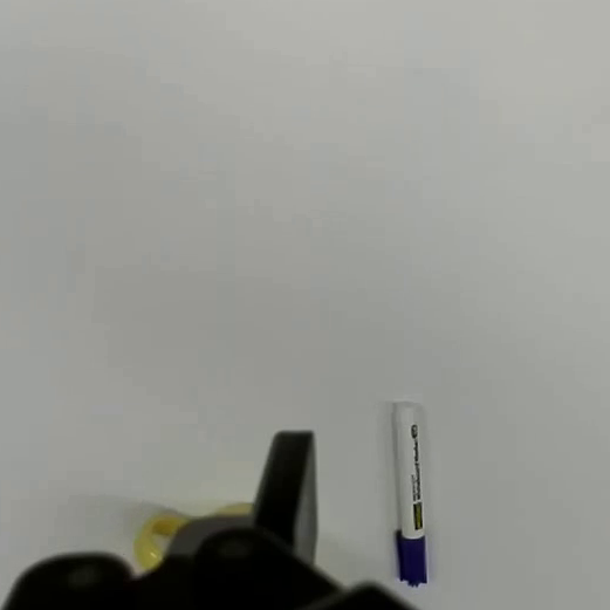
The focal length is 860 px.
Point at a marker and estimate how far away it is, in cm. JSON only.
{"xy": [409, 412], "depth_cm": 57.3}
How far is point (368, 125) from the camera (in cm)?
52.3
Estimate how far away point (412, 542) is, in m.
0.588
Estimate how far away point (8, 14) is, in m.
0.496
